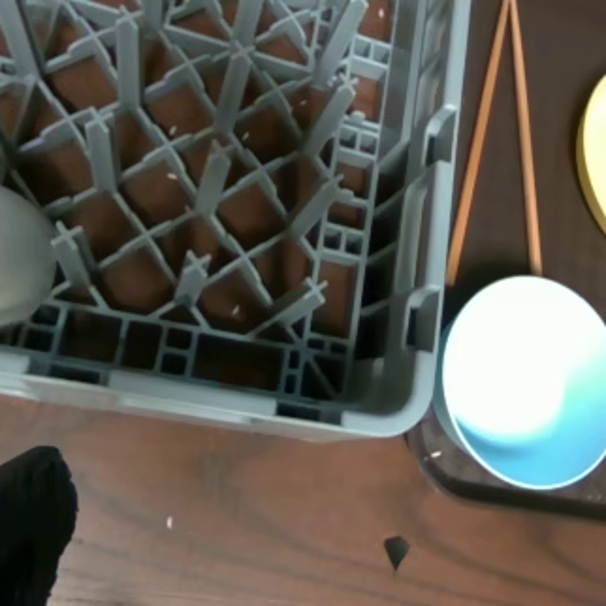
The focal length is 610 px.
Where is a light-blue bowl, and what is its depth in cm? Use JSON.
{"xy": [531, 373], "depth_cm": 39.1}
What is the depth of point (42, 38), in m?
0.345
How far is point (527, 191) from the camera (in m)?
0.428
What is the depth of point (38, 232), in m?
0.282
